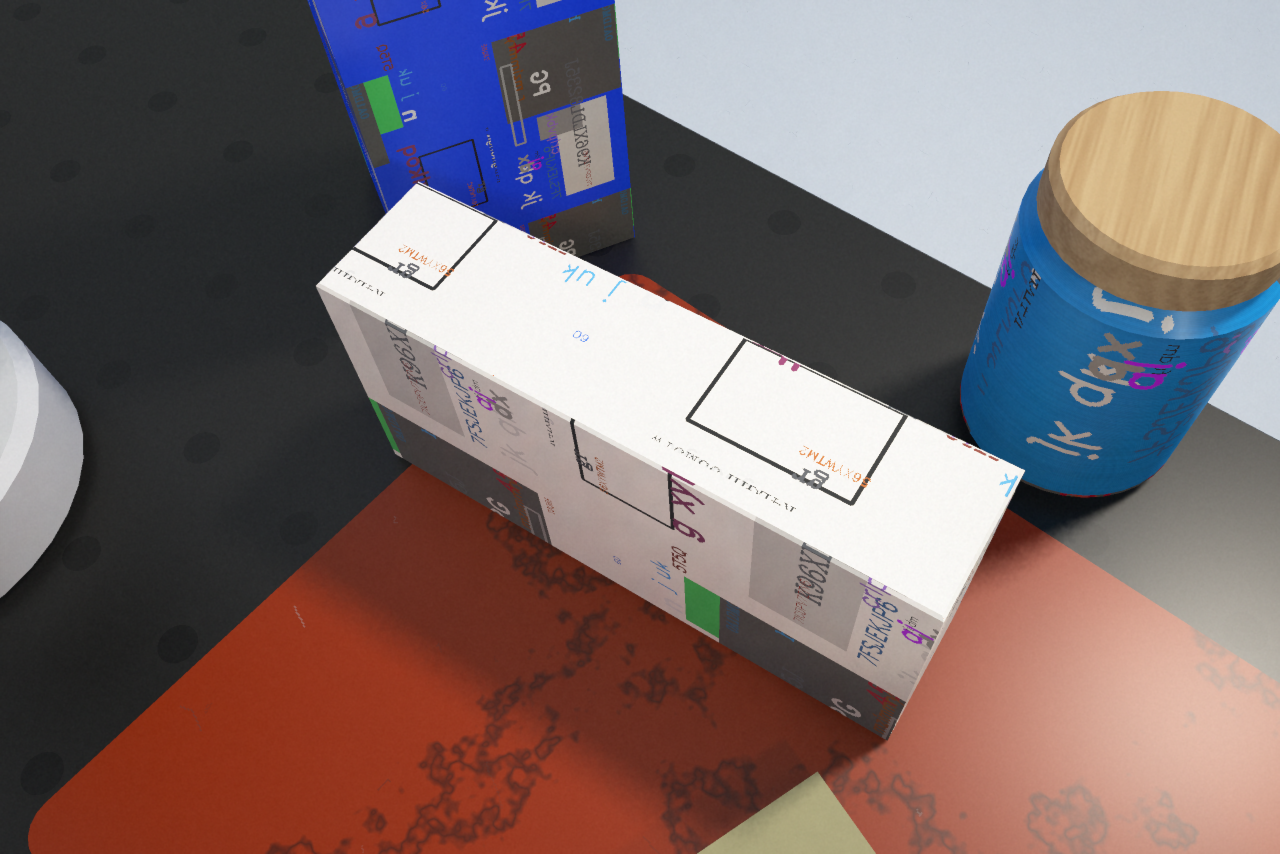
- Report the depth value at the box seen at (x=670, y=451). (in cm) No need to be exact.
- 24cm
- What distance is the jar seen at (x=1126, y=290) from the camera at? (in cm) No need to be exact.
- 25cm
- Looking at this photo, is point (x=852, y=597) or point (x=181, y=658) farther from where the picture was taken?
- Point (x=181, y=658)
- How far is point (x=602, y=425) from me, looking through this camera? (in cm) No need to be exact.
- 25cm
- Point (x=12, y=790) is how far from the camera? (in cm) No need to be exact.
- 30cm
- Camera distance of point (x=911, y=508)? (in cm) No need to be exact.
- 23cm
